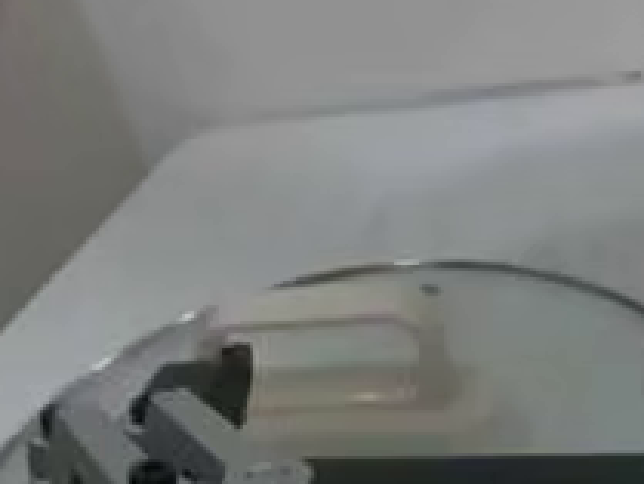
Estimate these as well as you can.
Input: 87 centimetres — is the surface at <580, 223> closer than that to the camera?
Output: Yes
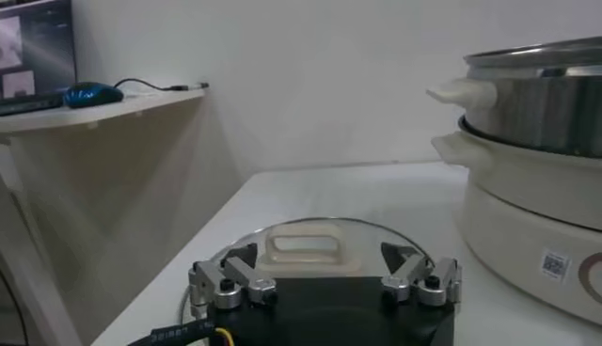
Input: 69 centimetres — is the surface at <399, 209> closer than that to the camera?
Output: Yes
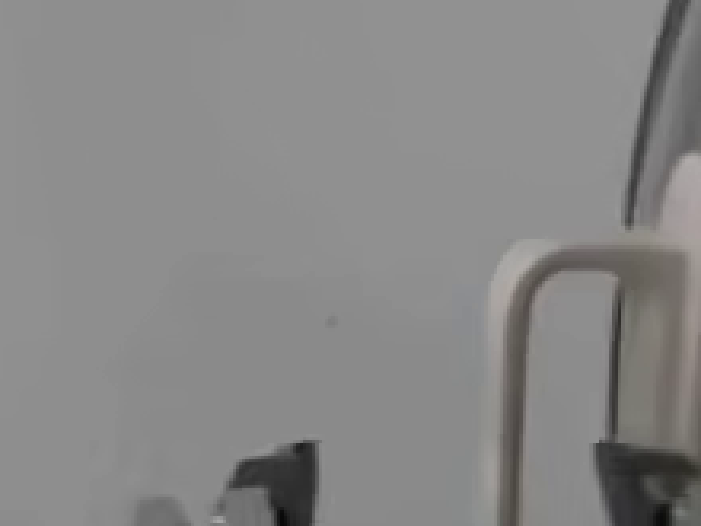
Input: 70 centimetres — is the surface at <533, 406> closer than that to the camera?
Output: Yes
